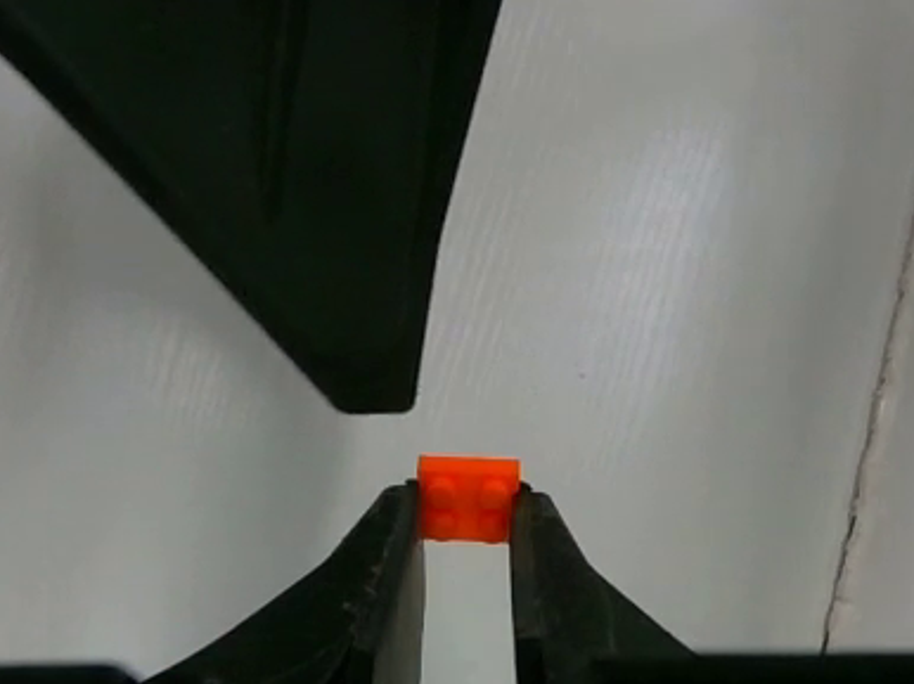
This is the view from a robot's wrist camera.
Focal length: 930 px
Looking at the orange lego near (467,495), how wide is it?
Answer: I'd estimate 14 mm.
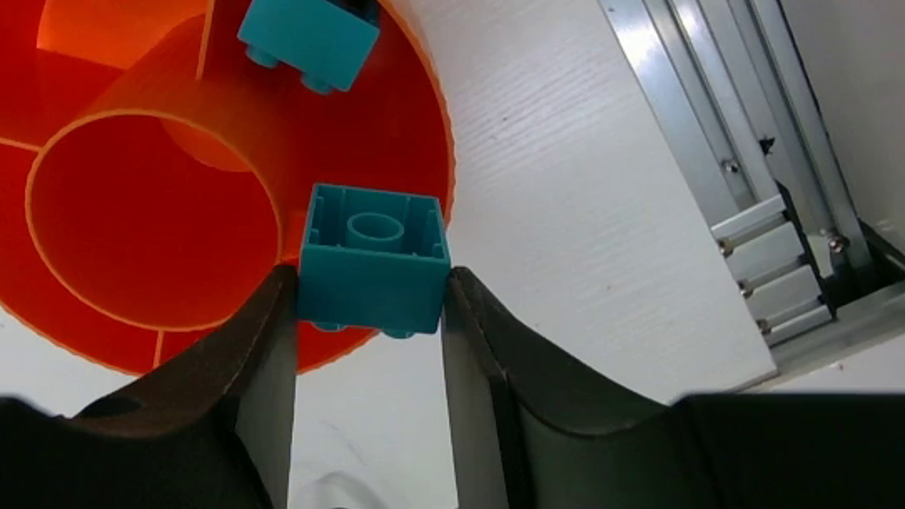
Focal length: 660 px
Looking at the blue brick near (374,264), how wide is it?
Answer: I'd estimate 31 mm.
